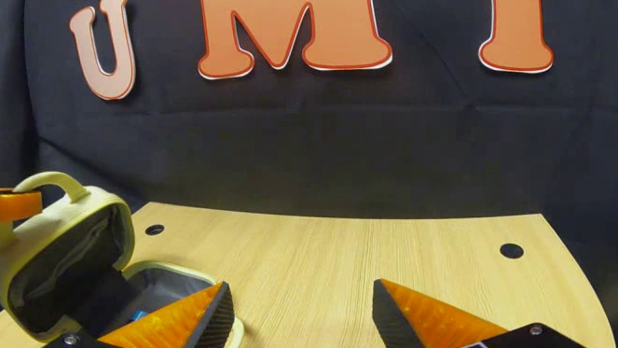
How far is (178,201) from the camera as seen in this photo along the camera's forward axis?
29.93 inches

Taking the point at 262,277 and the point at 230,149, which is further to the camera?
the point at 230,149

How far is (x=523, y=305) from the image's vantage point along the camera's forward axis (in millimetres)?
369

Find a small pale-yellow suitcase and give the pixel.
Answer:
[105, 210]

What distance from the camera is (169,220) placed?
735mm

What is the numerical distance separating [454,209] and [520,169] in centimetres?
18.2

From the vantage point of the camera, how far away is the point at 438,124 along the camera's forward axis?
1.673ft

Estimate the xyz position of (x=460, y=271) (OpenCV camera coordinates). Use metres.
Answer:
(0.284, 0.211, 0.486)

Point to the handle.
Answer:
(53, 180)

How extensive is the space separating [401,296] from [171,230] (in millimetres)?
691

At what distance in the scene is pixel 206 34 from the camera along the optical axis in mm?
491

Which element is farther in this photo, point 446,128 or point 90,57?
point 90,57

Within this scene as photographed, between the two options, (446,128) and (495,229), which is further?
(495,229)

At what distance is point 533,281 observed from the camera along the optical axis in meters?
0.411

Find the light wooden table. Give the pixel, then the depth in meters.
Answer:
(348, 252), 0.585 meters

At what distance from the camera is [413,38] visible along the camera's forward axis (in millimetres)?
431

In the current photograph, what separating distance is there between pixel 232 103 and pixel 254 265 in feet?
1.213

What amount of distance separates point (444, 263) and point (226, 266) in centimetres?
42.9

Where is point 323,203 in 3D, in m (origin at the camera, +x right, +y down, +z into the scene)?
(0.034, 0.076, 0.671)

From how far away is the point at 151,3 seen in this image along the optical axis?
0.471m
